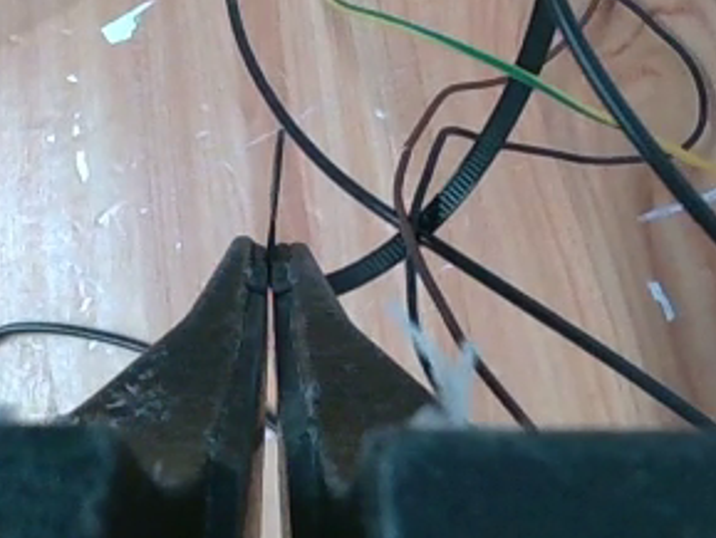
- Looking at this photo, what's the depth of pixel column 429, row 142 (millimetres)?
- About 244 mm.
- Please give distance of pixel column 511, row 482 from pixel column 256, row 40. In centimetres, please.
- About 23.6 cm.
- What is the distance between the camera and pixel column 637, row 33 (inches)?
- About 9.4 in.
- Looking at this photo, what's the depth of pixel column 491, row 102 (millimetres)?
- About 242 mm.
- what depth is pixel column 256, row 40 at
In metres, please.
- About 0.257 m.
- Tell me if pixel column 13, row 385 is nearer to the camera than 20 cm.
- Nope.
